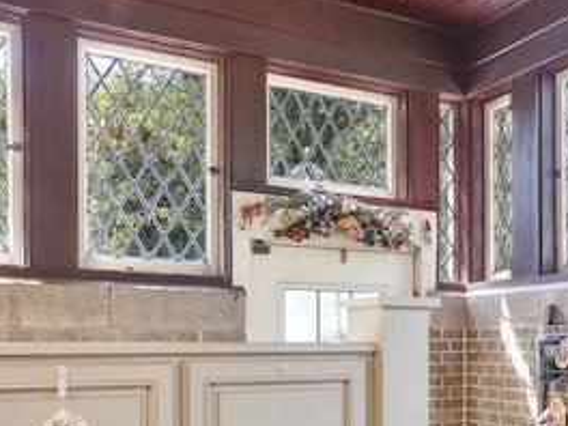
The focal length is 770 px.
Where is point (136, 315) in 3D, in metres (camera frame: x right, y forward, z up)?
(-0.62, 3.34, -0.44)

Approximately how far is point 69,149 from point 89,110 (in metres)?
0.21

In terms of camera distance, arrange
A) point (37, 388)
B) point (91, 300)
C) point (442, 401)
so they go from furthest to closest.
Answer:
1. point (442, 401)
2. point (91, 300)
3. point (37, 388)

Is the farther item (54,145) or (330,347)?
(54,145)

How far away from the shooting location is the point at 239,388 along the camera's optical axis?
1.68m

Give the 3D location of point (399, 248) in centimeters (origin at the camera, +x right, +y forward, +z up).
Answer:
(60, 399, -19)

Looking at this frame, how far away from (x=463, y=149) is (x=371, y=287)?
1023 millimetres

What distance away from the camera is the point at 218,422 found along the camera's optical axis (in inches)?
65.2

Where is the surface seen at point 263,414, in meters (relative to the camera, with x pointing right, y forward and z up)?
(-0.05, 1.70, -0.45)

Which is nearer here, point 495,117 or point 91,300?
point 91,300

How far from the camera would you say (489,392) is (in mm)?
3865

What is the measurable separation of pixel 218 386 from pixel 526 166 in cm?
264

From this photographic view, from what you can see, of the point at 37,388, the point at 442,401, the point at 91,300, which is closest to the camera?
the point at 37,388

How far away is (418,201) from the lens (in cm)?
412

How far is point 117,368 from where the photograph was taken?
5.24ft

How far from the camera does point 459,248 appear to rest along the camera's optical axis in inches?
167

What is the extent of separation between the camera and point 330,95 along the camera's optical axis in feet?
13.5

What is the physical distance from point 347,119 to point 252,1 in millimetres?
737

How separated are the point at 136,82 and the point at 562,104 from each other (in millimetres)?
2016

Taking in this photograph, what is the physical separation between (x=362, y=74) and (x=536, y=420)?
76.6 inches

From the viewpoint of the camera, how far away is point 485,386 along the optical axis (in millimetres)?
3899

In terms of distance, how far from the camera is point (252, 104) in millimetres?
3789
